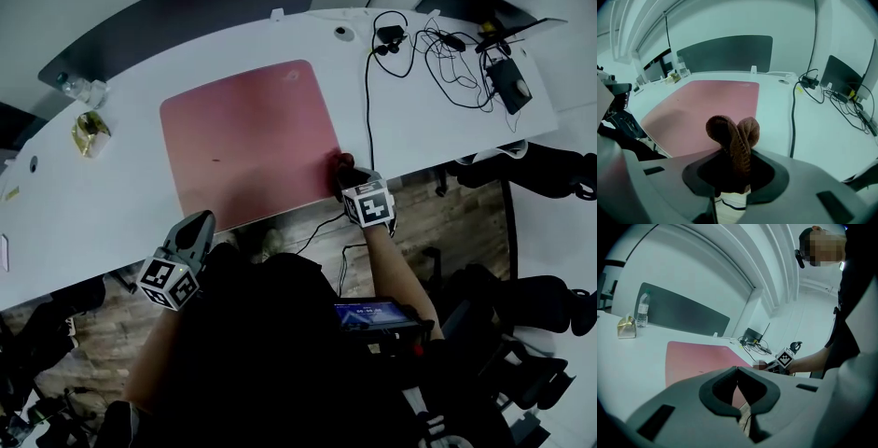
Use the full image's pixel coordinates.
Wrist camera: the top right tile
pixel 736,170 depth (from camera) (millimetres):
82
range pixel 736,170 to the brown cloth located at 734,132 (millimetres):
49
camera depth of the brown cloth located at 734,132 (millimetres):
89
